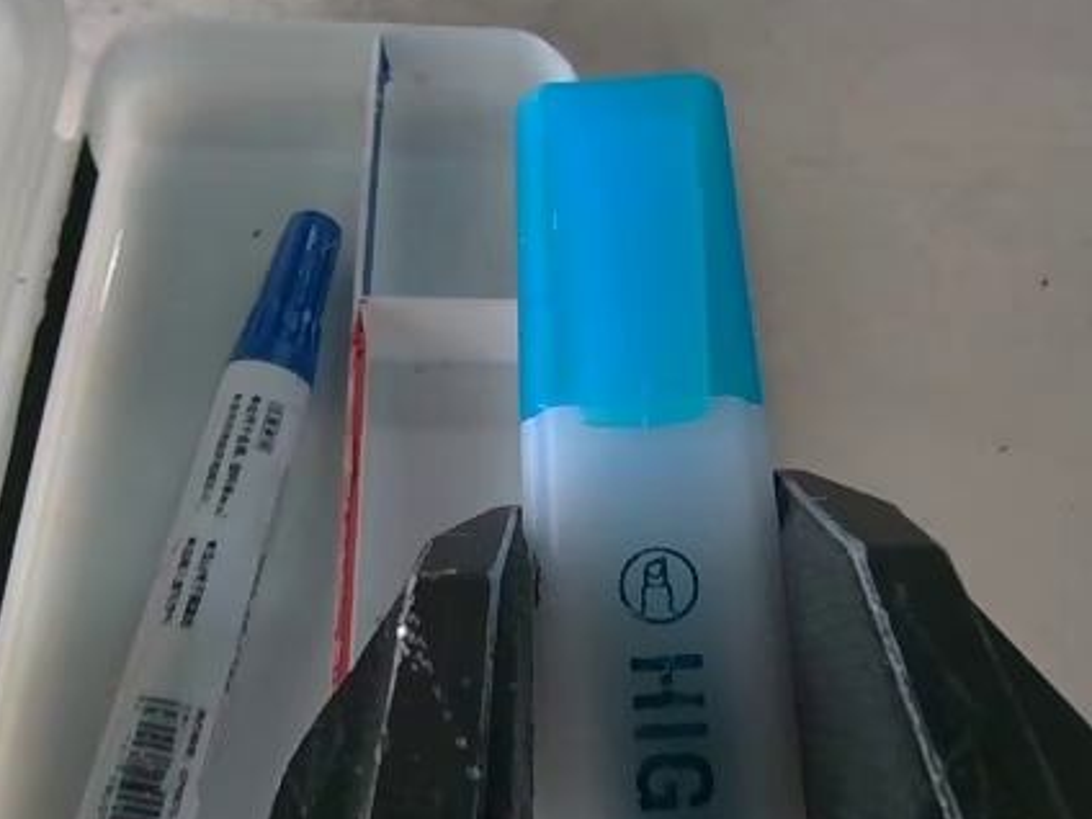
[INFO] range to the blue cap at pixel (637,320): 4 inches
